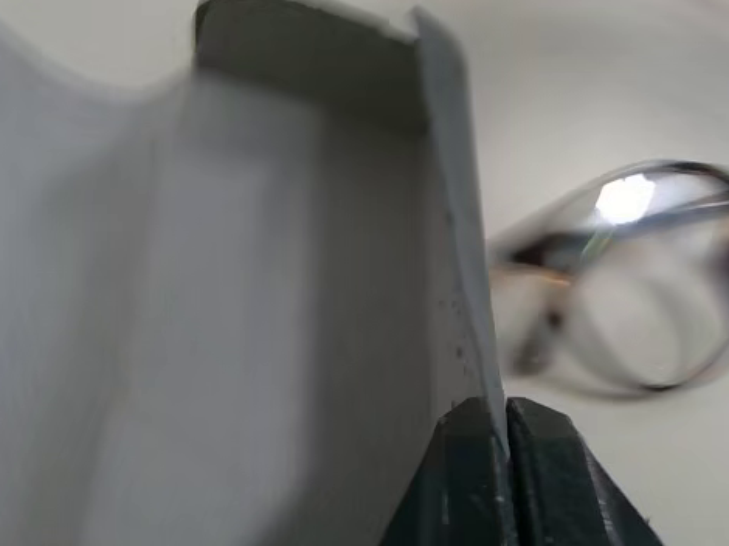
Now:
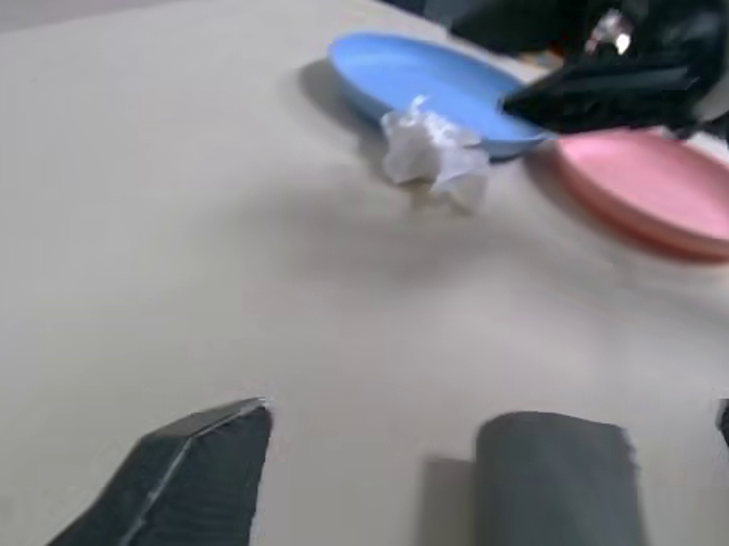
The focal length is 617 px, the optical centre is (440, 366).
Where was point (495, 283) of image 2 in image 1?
[569, 104]
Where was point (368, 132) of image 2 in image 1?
out of view
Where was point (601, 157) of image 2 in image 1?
out of view
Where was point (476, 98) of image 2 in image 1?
out of view
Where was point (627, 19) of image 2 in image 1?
out of view
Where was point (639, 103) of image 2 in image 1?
out of view
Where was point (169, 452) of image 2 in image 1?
on the gripper
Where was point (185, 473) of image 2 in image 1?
on the gripper
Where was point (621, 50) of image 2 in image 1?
out of view
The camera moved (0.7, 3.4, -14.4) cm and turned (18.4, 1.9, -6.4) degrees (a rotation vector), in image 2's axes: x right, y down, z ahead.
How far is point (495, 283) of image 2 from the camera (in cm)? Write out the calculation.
Same point in image 1: (569, 104)
Lens distortion: small
Corrected for the turn = (569, 104) rotated by (-18.4, -1.9, 6.4) degrees = (555, 330)
Shift in x = 555 - 495 = 60 px
Pixels from centre = 555 - 440 = 115 px
Depth = (focal length * move right - pixels from centre * move ahead) / shift = (617 * 0.7 - 115 * (-14.4)) / 60 = (431.9 - (-1656)) / 60 = 2087.9 / 60 = 34.8 cm
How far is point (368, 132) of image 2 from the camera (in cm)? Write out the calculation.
Same point in image 1: out of view, so can't triangulate
Depth ≈ 43.7 cm
